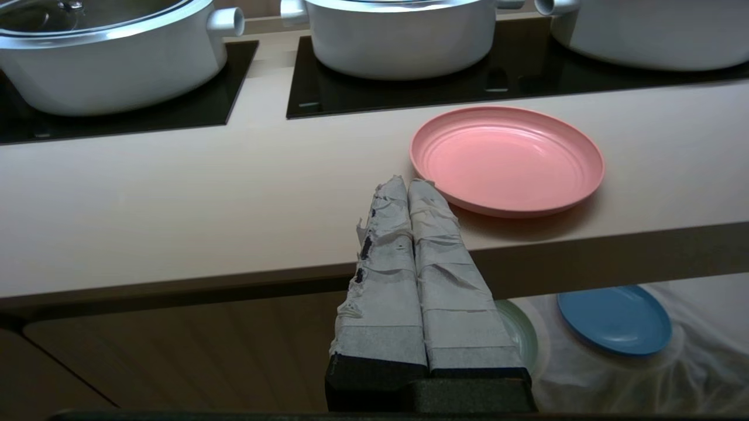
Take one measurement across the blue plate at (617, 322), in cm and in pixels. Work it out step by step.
True size ≈ 18.6 cm
Edge pixels: (571, 327), (669, 317)
Apparent size = √((669 - 571)² + (327 - 317)²) = 99 px
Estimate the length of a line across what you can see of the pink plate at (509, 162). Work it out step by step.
True size ≈ 19.1 cm
Edge pixels: (410, 152), (603, 172)
Apparent size = √((603 - 410)² + (172 - 152)²) = 194 px
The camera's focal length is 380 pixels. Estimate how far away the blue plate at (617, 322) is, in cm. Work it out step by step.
Depth = focal length · true size / apparent size = 380 · 18.6 / 99 = 71.4 cm
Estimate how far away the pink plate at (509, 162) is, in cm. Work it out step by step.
Depth = focal length · true size / apparent size = 380 · 19.1 / 194 = 37.4 cm
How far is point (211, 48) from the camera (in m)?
0.607
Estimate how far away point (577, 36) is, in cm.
61.5
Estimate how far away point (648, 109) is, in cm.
50.5
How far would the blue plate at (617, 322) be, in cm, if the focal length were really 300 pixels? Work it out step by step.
Depth = focal length · true size / apparent size = 300 · 18.6 / 99 = 56.4 cm
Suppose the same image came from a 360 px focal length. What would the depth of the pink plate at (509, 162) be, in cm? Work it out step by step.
Depth = focal length · true size / apparent size = 360 · 19.1 / 194 = 35.4 cm
